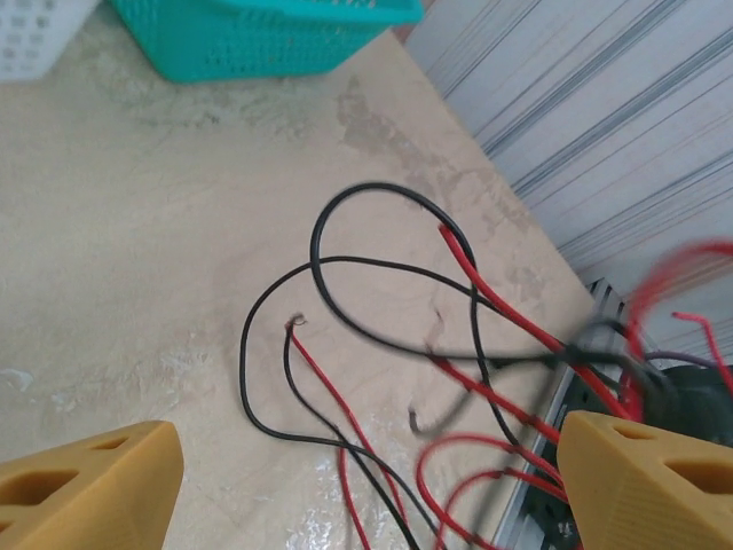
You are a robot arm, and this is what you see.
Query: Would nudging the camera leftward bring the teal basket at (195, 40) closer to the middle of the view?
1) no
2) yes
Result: 2
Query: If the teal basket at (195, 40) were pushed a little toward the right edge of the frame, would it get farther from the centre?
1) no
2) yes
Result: 1
